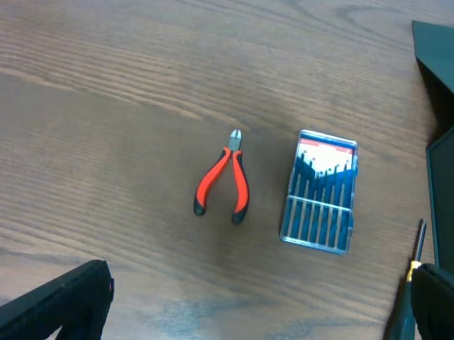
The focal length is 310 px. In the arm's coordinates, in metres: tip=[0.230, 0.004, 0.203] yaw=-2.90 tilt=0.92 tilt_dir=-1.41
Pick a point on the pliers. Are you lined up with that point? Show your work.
Pliers: at (232, 151)
Going straight down, the gripper lands at: (236, 306)
Error right in the image ≈ -0.012 m
Error up in the image ≈ 0.161 m
Image right, in the arm's axes = (cos(yaw), sin(yaw)) = (cos(-2.90), sin(-2.90)) = (-0.971, -0.239)
Image up, in the arm's axes = (-sin(yaw), cos(yaw)) = (0.239, -0.971)
Move = error right * image right + error up * image up = -0.012 * (-0.971, -0.239) + 0.161 * (0.239, -0.971) = (0.050, -0.153) m
New position = tip + move = (0.230, 0.004) + (0.050, -0.153) = (0.280, -0.149) m
Distance to move = sqrt(0.050^2 + (-0.153)^2) = 0.161 m
Lined up (within 0.02 m)? 0.161 >= 0.02, so no
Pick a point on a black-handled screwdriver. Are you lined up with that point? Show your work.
Black-handled screwdriver: at (404, 321)
Going straight down, the gripper lands at: (236, 306)
Error right in the image ≈ 0.158 m
Error up in the image ≈ -0.013 m
Image right, in the arm's axes = (cos(yaw), sin(yaw)) = (cos(-2.90), sin(-2.90)) = (-0.971, -0.239)
Image up, in the arm's axes = (-sin(yaw), cos(yaw)) = (0.239, -0.971)
Move = error right * image right + error up * image up = 0.158 * (-0.971, -0.239) + (-0.013) * (0.239, -0.971) = (-0.157, -0.025) m
New position = tip + move = (0.230, 0.004) + (-0.157, -0.025) = (0.073, -0.021) m
Distance to move = sqrt((-0.157)^2 + (-0.025)^2) = 0.159 m
Lined up (within 0.02 m)? 0.159 >= 0.02, so no
